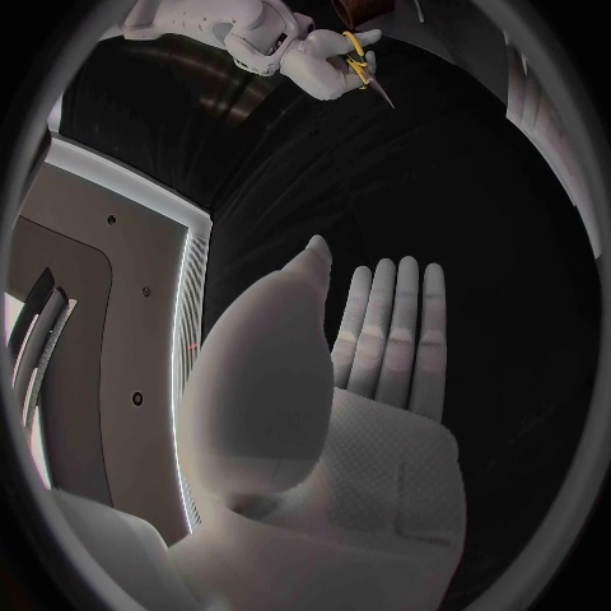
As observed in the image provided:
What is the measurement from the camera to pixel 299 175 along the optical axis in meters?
0.752

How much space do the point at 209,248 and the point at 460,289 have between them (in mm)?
1670

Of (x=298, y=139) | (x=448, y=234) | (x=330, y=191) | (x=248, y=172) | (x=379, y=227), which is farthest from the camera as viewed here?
(x=248, y=172)

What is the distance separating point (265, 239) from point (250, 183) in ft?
1.720

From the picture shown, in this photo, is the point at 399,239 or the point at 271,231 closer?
the point at 399,239

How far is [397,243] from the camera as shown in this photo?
440 millimetres

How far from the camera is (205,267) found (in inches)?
52.31

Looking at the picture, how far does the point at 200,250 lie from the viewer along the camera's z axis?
51.60 inches

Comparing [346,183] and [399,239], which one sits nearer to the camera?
[399,239]

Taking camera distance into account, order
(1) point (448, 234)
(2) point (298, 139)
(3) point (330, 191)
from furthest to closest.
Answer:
(2) point (298, 139)
(3) point (330, 191)
(1) point (448, 234)

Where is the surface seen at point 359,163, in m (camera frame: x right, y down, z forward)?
(0.195, -0.428, 0.552)

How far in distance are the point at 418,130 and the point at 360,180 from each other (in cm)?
26.9

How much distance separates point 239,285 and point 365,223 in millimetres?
712

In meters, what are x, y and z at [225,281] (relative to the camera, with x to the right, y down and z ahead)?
(-0.529, -0.124, 1.045)

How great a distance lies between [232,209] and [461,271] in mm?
1396

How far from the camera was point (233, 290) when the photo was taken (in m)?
0.966

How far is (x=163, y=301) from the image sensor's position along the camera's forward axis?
1.022 metres

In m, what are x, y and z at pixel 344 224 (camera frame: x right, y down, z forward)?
(0.125, -0.223, 0.561)

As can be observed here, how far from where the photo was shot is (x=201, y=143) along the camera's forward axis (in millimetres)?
943

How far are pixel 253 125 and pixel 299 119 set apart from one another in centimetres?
37.8

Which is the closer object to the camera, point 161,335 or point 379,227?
point 379,227

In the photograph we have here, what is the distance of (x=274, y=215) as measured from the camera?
82.3 centimetres

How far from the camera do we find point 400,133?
45.5cm
